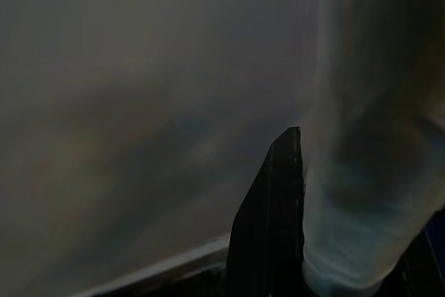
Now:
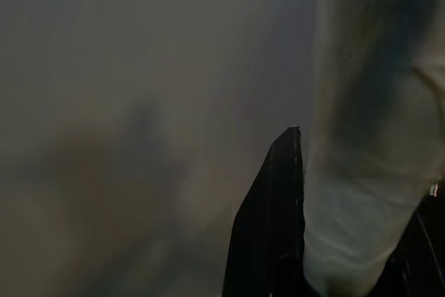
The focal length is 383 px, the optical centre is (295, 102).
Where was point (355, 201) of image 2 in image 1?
moved
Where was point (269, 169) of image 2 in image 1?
on the gripper
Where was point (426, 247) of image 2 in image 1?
on the gripper
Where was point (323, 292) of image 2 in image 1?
on the gripper
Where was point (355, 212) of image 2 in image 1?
moved
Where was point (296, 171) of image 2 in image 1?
on the gripper
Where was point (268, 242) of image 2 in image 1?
on the gripper
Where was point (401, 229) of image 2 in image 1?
on the gripper
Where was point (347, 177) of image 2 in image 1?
on the gripper
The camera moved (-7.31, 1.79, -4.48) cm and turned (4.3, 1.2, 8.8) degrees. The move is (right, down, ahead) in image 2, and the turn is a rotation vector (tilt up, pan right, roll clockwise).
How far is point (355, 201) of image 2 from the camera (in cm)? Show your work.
In image 1: it moved, so can't triangulate
Depth by eye ~ 5.8 cm
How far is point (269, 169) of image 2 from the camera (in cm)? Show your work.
In image 1: it moves with the camera, so can't triangulate
Depth by eye ~ 8.2 cm
